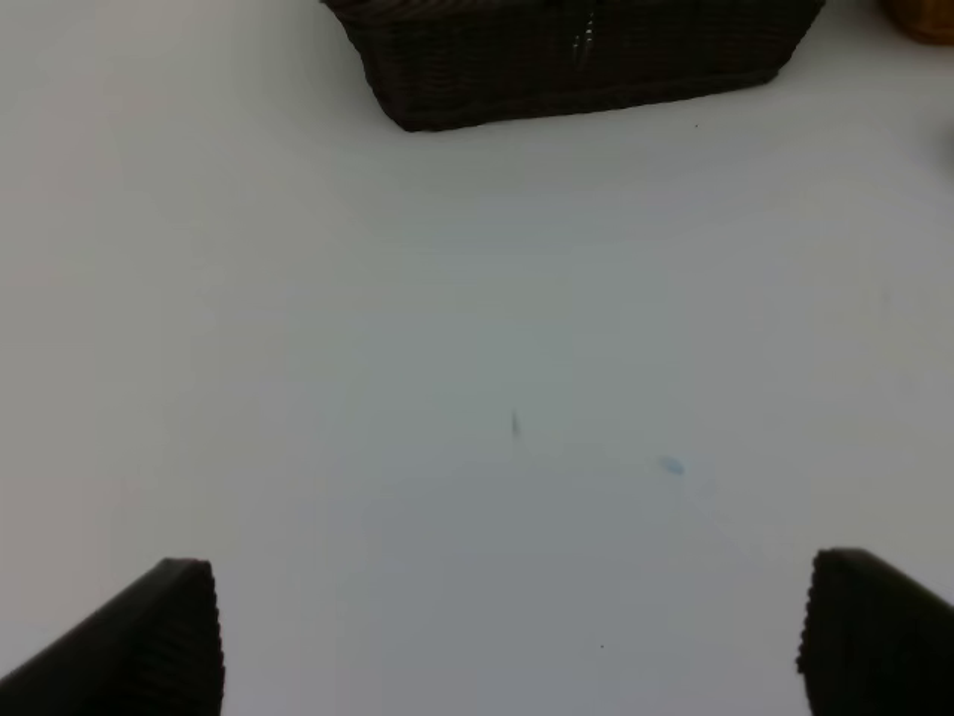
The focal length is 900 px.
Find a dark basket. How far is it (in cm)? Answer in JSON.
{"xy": [449, 63], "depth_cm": 48.1}
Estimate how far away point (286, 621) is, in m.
0.362
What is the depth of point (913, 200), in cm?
50.0
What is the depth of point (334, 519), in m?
0.387
